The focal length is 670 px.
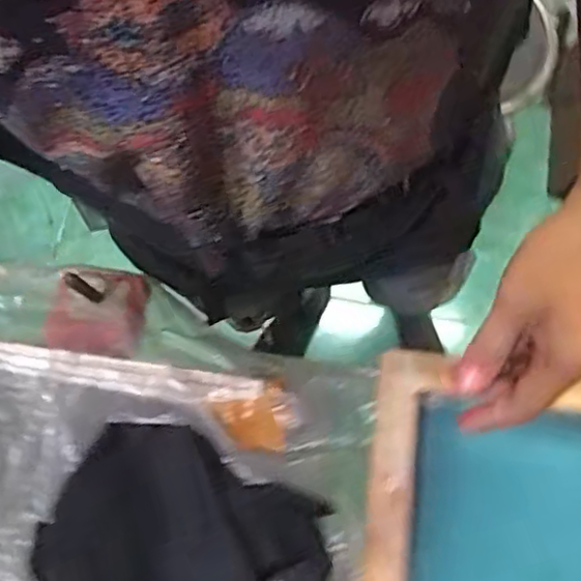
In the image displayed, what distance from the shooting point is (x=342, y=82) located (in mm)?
259

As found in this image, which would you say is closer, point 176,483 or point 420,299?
point 176,483

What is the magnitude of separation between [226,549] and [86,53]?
426 millimetres

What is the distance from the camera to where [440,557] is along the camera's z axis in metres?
0.594

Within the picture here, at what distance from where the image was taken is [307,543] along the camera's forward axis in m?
0.552

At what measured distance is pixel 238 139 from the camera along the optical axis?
30.3 cm

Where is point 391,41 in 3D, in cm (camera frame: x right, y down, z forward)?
(3.8, -9.3, 24.1)

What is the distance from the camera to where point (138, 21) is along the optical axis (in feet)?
0.750

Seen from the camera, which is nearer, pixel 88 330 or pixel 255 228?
pixel 255 228

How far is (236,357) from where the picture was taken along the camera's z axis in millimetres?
623

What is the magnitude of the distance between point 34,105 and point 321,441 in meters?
0.392

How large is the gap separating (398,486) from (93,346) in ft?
0.936

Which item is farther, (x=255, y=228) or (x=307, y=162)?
(x=255, y=228)

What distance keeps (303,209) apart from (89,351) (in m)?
0.309

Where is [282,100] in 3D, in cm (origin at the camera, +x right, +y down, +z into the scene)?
(-0.3, -7.8, 26.6)

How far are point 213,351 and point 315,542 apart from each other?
7.17 inches

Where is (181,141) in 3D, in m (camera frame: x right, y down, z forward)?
(-0.047, -0.065, 0.284)

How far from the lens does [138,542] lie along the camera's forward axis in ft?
1.801

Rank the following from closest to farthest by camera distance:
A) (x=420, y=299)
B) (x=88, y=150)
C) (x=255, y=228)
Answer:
1. (x=88, y=150)
2. (x=255, y=228)
3. (x=420, y=299)

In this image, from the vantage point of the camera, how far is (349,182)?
0.346 m

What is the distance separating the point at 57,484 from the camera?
0.561m

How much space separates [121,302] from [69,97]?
1.198ft

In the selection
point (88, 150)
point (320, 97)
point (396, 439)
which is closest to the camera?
point (320, 97)
